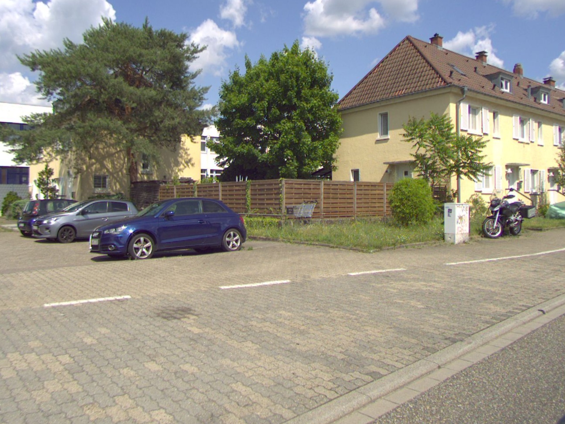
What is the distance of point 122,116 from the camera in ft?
71.7

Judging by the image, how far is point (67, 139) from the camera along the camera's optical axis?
759 inches

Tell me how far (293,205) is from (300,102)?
11.1 metres

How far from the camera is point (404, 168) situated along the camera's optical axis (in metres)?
23.9

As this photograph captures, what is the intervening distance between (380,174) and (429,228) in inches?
413

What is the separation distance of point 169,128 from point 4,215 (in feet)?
61.5

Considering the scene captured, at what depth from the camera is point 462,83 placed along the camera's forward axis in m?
21.0

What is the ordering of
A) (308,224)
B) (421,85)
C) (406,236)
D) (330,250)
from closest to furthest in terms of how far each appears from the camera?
(330,250) → (406,236) → (308,224) → (421,85)

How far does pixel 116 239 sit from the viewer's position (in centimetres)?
911

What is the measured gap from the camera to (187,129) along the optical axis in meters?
22.5

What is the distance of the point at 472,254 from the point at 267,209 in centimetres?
729

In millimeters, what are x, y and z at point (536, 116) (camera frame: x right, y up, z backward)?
(14897, 5470, -27241)

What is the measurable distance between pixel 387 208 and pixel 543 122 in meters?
15.9

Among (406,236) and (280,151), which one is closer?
(406,236)

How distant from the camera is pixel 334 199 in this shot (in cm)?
1678

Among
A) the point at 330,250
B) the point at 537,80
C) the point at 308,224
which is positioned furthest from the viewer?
the point at 537,80

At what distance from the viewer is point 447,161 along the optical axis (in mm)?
18332

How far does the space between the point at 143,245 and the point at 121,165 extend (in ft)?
58.1

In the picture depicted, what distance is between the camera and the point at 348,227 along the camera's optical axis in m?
14.1

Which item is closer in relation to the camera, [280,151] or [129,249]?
[129,249]

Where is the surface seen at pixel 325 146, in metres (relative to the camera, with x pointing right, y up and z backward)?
(2.46, 3.69, -25.76)

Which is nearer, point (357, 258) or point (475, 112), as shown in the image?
point (357, 258)

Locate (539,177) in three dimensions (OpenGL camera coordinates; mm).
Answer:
(15417, 2052, -28092)
